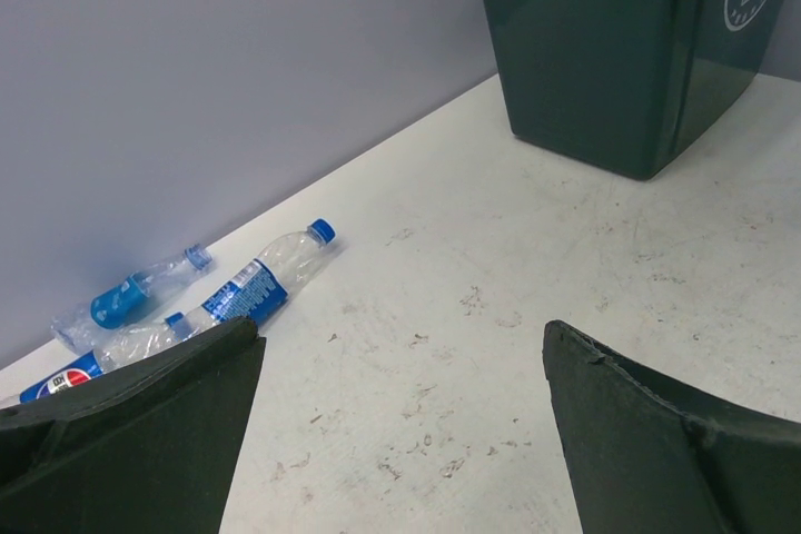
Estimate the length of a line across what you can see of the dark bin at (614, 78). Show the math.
Actual span ≈ 29.4 cm
Opposite edges: (503, 90), (744, 90)
Span in pixels = 744 - 503 = 241 px
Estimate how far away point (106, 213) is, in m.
0.593
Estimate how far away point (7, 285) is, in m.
0.574
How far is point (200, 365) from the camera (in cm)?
10.6
